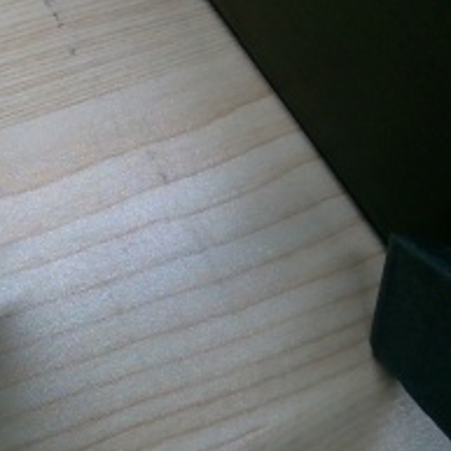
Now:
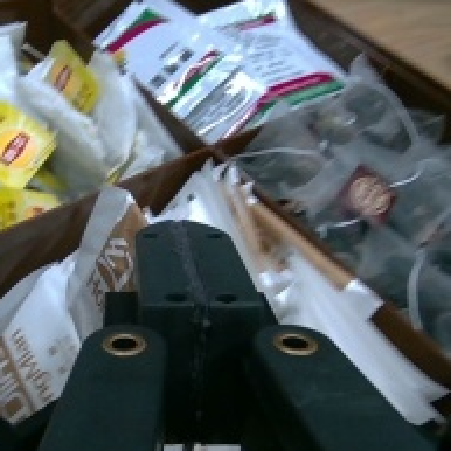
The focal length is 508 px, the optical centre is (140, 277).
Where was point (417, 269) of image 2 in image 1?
out of view
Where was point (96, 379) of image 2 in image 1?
on the gripper
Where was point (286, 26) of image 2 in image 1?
out of view
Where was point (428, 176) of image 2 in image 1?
out of view
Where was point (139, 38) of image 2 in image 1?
out of view
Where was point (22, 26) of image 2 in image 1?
out of view
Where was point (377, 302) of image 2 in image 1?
out of view
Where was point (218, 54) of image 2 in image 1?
out of view
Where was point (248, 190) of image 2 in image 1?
out of view
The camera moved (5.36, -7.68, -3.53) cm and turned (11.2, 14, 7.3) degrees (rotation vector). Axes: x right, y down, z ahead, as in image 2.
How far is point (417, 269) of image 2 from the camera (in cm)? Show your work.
In image 1: out of view, so can't triangulate
Depth ≈ 17.1 cm
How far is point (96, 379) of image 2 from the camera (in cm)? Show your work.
In image 1: it moves with the camera, so can't triangulate
Depth ≈ 7.1 cm
